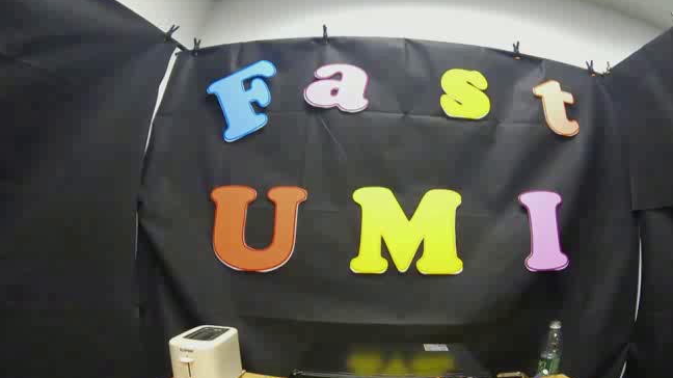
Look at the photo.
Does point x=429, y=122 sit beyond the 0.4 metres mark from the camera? Yep.
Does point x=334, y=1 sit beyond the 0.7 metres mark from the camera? Yep.
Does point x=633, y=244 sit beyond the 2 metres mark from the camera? Nope.
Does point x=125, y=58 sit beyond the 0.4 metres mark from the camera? Yep.
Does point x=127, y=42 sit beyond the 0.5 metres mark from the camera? Yep.
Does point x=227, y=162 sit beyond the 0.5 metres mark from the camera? Yep.
